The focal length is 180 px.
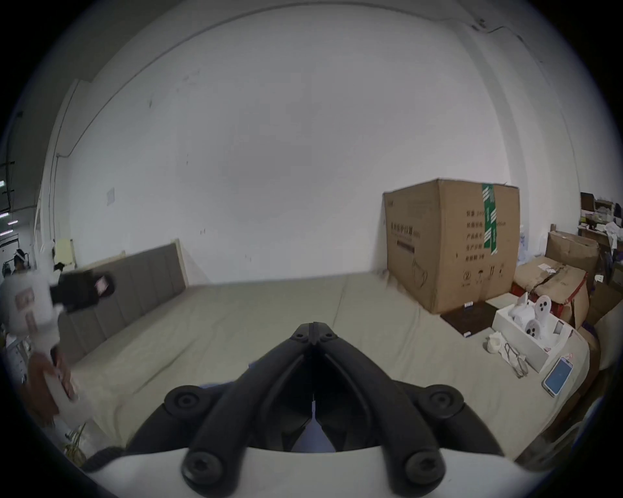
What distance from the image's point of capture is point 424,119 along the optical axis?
937 mm

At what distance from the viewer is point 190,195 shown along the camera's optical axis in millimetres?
1139

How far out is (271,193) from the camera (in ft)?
3.675

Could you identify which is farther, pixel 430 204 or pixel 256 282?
pixel 256 282

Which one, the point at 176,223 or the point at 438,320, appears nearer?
the point at 438,320

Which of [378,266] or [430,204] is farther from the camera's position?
[378,266]

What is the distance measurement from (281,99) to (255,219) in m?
0.861

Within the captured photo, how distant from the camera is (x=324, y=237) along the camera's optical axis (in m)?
1.161

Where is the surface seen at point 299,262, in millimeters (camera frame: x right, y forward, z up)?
(-79, 1198, -87)

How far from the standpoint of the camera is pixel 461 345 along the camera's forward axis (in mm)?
383

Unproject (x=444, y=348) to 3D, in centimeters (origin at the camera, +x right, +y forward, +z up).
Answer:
(39.4, 39.9, -29.2)

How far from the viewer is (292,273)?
121.4cm

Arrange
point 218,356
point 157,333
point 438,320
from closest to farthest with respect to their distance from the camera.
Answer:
1. point 218,356
2. point 438,320
3. point 157,333

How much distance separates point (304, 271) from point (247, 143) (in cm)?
95.3

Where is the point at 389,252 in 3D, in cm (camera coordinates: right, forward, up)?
(49.5, 109.5, -2.0)

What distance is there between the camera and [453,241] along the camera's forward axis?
1.714 feet

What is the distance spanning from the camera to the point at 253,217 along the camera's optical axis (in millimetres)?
1155

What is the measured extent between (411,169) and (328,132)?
1.976 ft

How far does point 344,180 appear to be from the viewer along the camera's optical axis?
42.67 inches

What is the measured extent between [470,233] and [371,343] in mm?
527

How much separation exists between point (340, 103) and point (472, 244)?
112.9cm

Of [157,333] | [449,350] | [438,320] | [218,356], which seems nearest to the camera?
[449,350]

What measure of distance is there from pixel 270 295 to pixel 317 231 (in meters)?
0.485
